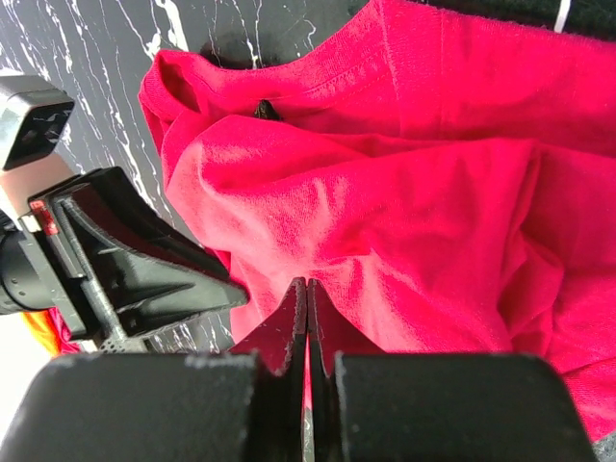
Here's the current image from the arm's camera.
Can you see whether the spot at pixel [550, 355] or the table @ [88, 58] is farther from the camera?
The table @ [88, 58]

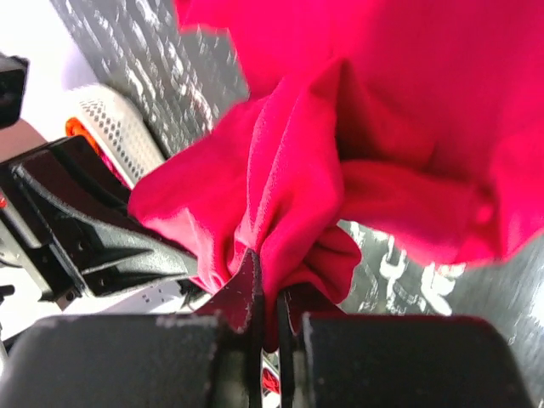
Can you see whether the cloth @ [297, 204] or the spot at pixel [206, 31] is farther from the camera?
The spot at pixel [206, 31]

